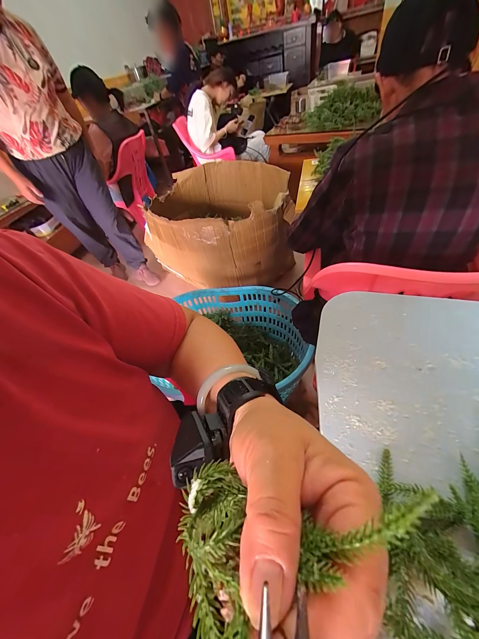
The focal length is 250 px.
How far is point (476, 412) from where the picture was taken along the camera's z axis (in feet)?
0.782

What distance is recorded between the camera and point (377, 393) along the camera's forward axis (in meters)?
0.266

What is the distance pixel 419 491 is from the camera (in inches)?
7.94

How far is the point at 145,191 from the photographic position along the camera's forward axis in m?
1.832

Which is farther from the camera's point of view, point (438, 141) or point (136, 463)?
point (438, 141)

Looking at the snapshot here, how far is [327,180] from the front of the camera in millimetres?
595

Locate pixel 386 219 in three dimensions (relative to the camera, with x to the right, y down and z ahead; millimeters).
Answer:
(295, -200, 502)

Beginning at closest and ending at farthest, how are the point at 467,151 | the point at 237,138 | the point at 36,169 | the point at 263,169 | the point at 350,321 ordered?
the point at 350,321
the point at 467,151
the point at 36,169
the point at 263,169
the point at 237,138

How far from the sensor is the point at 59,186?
46.21 inches

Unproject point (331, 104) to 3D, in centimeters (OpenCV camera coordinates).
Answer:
(51.1, -119.3, 138.6)

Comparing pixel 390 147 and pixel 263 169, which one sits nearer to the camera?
pixel 390 147

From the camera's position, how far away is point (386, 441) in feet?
0.780

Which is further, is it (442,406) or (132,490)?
(442,406)

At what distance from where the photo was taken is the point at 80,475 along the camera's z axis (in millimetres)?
187

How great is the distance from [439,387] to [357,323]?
106 mm

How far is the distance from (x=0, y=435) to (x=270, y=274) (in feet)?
4.096

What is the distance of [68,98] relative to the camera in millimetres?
1093

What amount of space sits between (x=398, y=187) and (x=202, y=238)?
2.507 feet

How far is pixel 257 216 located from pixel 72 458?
103.5 cm

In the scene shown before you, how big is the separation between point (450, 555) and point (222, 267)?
1099mm

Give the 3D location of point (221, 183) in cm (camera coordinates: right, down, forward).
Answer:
(-11.0, -83.3, 153.0)

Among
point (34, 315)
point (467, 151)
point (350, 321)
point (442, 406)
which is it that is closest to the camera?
point (34, 315)

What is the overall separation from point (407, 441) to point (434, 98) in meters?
0.574
